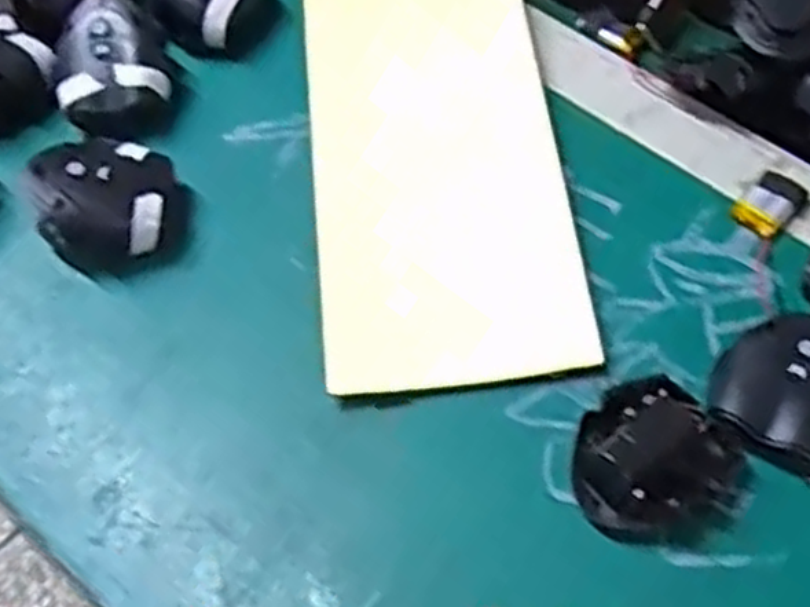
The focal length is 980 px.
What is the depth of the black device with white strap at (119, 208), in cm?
42.9
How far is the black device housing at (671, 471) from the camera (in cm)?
35.8
